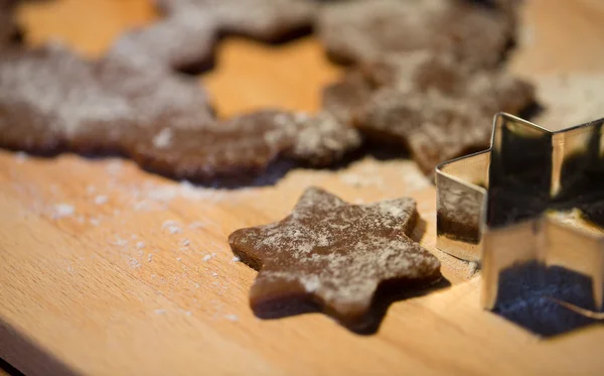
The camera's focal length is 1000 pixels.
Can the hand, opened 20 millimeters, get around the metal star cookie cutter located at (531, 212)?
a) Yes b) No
b) No

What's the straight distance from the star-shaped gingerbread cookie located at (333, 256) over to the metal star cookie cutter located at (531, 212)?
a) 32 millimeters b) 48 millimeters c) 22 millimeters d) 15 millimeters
b) 48 millimeters

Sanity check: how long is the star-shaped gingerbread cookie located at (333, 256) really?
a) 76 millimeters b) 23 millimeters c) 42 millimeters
c) 42 millimeters

